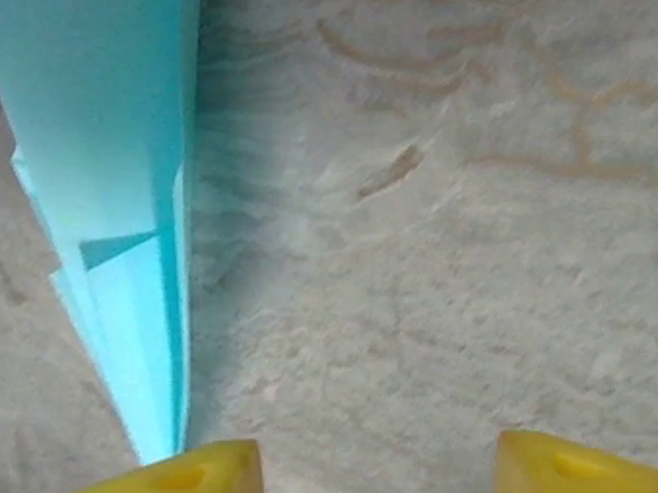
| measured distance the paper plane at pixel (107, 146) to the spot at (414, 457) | 128 mm |
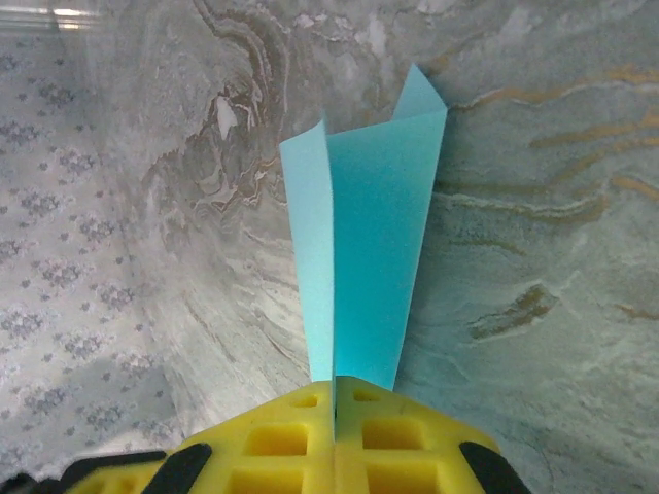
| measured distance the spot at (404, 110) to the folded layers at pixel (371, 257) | 41 mm |
